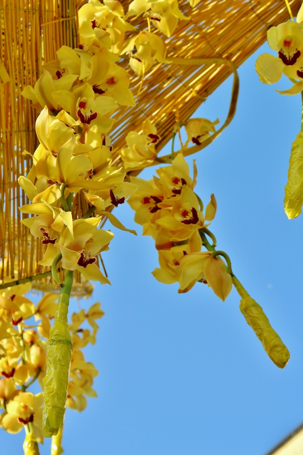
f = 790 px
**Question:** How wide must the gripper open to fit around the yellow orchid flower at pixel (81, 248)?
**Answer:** About 86mm across.

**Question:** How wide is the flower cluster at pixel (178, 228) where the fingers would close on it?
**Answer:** Approximately 110mm.

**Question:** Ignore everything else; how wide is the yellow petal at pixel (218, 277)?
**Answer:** roughly 30mm

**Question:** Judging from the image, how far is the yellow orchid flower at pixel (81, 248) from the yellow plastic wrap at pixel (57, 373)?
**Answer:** Close to 152mm.

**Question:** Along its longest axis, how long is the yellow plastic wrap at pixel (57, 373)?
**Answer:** Approximately 136mm.

